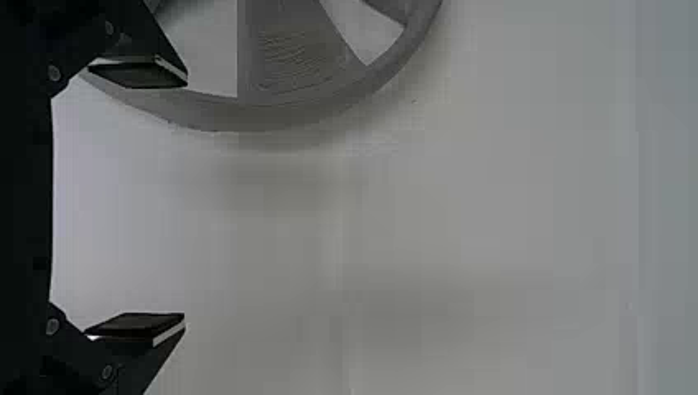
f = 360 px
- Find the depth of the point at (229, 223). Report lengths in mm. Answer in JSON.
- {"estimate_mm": 238}
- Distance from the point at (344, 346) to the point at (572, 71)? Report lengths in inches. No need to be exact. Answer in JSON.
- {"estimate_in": 12}
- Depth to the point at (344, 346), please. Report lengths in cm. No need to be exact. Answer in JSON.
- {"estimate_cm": 25}
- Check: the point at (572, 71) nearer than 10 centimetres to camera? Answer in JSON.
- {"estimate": false}
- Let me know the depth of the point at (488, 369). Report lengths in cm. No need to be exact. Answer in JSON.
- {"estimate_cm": 28}
